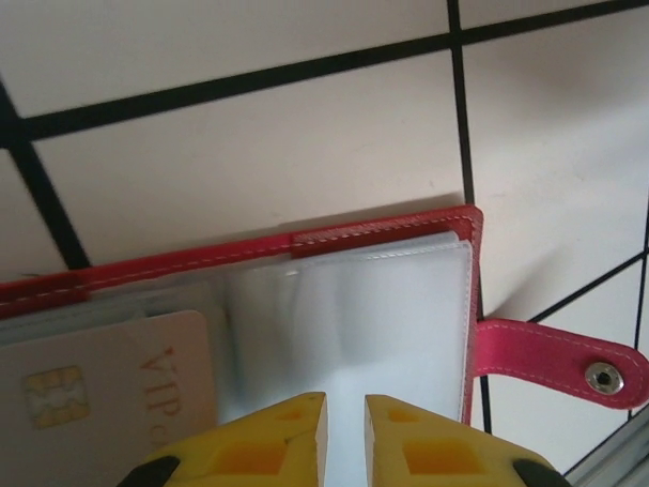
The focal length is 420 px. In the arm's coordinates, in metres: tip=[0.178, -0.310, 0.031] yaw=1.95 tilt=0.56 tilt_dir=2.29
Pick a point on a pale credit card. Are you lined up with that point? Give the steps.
Pale credit card: at (102, 391)
Going straight down, the gripper lands at: (315, 380)
Offset right in the picture ~ -0.046 m
Offset up in the picture ~ 0.013 m (measured parallel to the ground, though from here the point appears below the landing spot)
Picture right, in the arm's axes = (cos(yaw), sin(yaw)) = (cos(1.95), sin(1.95)) = (-0.370, 0.929)
Picture up, in the arm's axes = (-sin(yaw), cos(yaw)) = (-0.929, -0.370)
Move = offset right * picture right + offset up * picture up = -0.046 * (-0.370, 0.929) + 0.013 * (-0.929, -0.370) = (0.005, -0.048) m
New position = tip + move = (0.178, -0.310) + (0.005, -0.048) = (0.183, -0.358) m
Distance to move = sqrt(0.005**2 + (-0.048)**2) = 0.048 m
Lined up (within 0.02 m)? 0.048 >= 0.02, so no
